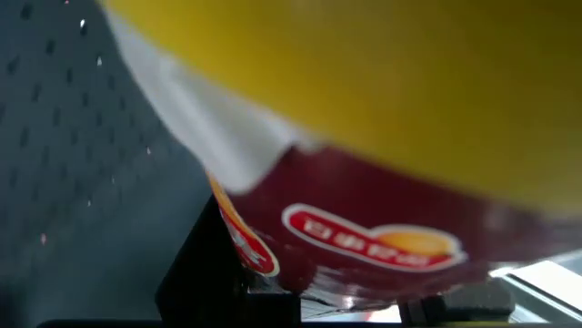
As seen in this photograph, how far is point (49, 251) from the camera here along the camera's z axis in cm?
25.9

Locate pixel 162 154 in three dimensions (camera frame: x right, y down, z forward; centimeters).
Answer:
(-14.7, -1.6, 33.3)

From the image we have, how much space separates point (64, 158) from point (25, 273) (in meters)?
0.11

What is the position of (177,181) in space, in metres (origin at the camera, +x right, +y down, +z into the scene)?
(-0.133, 0.016, 0.344)

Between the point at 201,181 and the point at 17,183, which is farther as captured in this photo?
the point at 201,181

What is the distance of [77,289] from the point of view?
0.27 meters

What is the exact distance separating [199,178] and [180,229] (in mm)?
64

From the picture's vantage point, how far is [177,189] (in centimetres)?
33.9

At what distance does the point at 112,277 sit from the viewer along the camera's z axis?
28.3 cm

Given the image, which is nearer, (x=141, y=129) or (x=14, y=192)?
(x=14, y=192)

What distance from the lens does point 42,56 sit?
0.18 meters

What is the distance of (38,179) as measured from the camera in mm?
220

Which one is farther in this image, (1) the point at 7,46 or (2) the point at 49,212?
(2) the point at 49,212

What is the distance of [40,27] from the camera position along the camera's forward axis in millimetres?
173

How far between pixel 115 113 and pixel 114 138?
2.5 cm

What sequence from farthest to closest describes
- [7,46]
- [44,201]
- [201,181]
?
[201,181] → [44,201] → [7,46]

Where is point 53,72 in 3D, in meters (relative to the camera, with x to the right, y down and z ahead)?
(-0.156, -0.062, 0.191)

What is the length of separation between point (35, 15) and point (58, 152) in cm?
9.7

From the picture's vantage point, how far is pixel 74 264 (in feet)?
0.93

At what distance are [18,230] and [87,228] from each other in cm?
6.2

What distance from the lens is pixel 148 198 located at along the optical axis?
1.078 ft

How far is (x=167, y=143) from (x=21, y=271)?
167mm

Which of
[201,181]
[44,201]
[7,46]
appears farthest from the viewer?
[201,181]
